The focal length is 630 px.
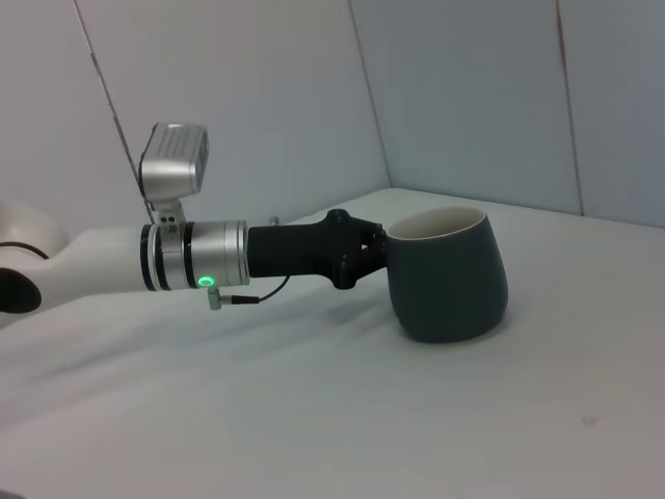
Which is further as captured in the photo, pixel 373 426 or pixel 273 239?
pixel 273 239

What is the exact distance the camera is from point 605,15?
0.566m

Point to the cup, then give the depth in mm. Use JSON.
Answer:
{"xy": [447, 282], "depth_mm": 476}

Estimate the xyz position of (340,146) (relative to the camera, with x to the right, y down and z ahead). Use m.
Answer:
(0.001, -0.162, 0.969)

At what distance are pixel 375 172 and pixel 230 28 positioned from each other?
0.307 meters

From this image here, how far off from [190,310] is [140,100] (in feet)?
1.030

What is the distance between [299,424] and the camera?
429mm

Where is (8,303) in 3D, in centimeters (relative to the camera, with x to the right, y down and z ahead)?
(-27.0, 4.2, 51.8)

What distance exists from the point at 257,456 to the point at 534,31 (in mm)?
493

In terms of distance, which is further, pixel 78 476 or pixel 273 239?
pixel 273 239

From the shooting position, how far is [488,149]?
0.769m

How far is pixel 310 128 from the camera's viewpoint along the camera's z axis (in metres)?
0.941

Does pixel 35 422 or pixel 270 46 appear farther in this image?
pixel 270 46

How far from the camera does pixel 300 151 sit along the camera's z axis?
942 mm

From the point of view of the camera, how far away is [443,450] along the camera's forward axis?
14.54 inches

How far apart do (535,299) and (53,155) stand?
610 mm

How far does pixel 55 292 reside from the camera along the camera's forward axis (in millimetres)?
521

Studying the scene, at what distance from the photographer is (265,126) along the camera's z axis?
0.911 metres
